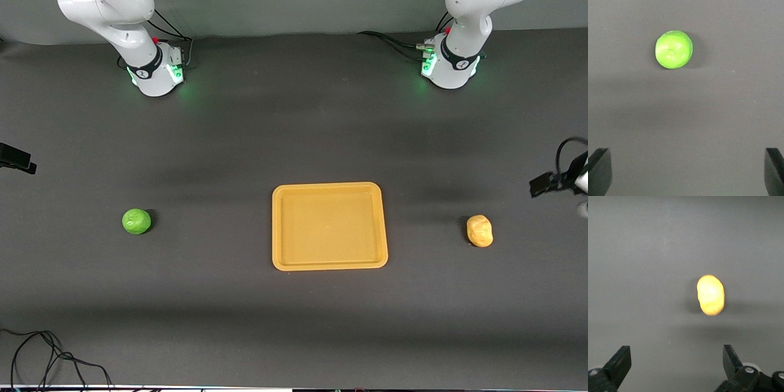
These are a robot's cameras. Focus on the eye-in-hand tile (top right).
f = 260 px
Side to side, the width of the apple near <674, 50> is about 2.9 inches.
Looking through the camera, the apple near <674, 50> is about 19.7 inches away.
